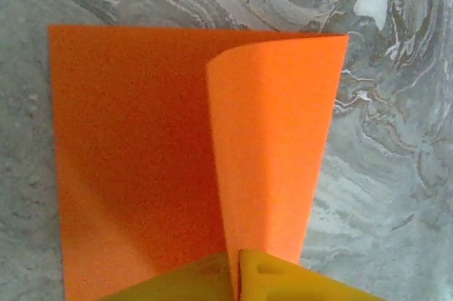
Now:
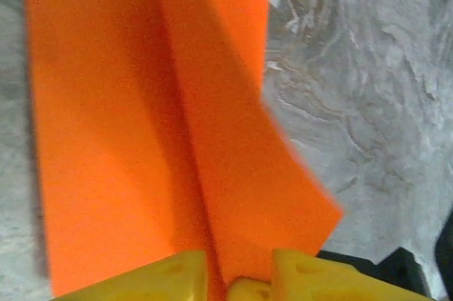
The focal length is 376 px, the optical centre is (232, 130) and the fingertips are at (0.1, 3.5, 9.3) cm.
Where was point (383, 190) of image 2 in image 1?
[435, 226]
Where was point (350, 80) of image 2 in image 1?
[432, 113]
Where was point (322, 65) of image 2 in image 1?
[410, 96]
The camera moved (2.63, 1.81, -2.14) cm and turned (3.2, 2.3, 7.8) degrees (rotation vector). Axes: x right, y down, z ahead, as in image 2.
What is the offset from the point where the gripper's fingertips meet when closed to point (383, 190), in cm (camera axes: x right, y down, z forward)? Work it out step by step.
Match in image 1: (435, 226)
Lens distortion: small
Without the rotation = (435, 226) rotated by (-3.2, -2.3, -7.8) degrees = (431, 219)
Shift in x = 431 - 383 = 48 px
Pixels from centre = 431 - 232 = 199 px
Depth = (focal length * move right - pixels from centre * move ahead) / shift = (376 * 2.63 - 199 * (-2.14)) / 48 = (988.88 - (-425.86)) / 48 = 1414.74 / 48 = 29.5 cm
Right of the camera = (x - centre x) * depth / focal length = (383 - 232) * 29.5 / 376 = 11.8 cm
Down from the camera = (y - centre y) * depth / focal length = (190 - 130) * 29.5 / 376 = 4.7 cm
Offset = (right, down, depth) - fingertips = (11.8, 4.7, 29.5) - (0.1, 3.5, 9.3) = (11.7, 1.2, 20.2) cm
Between the fingers? no
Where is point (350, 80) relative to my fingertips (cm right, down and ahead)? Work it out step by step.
Match in image 1: (432, 113)
Lens distortion: small
Without the rotation = (432, 113) rotated by (-3.2, -2.3, -7.8) degrees = (410, 109)
Shift in x = 410 - 350 = 60 px
Pixels from centre = 410 - 232 = 178 px
Depth = (focal length * move right - pixels from centre * move ahead) / shift = (376 * 2.63 - 178 * (-2.14)) / 60 = (988.88 - (-380.92)) / 60 = 1369.8 / 60 = 22.8 cm
Right of the camera = (x - centre x) * depth / focal length = (350 - 232) * 22.8 / 376 = 7.2 cm
Down from the camera = (y - centre y) * depth / focal length = (80 - 130) * 22.8 / 376 = -3.0 cm
Offset = (right, down, depth) - fingertips = (7.2, -3.0, 22.8) - (0.1, 3.5, 9.3) = (7.1, -6.5, 13.5) cm
Between the fingers? no
